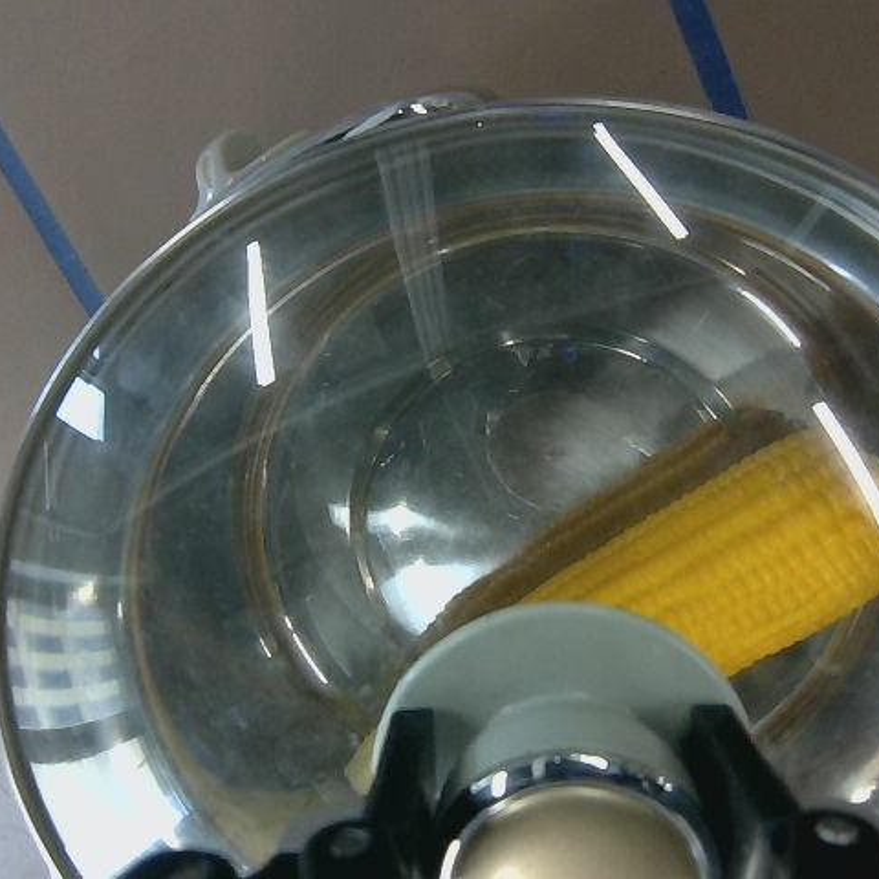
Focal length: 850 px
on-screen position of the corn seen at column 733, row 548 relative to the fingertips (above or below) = above
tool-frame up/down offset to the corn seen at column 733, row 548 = up: 24 millimetres
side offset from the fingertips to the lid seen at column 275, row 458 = left: 78 millimetres
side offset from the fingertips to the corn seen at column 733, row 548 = right: 49 millimetres
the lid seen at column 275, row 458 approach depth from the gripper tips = 93 millimetres
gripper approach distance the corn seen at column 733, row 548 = 66 millimetres
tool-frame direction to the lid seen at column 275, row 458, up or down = up
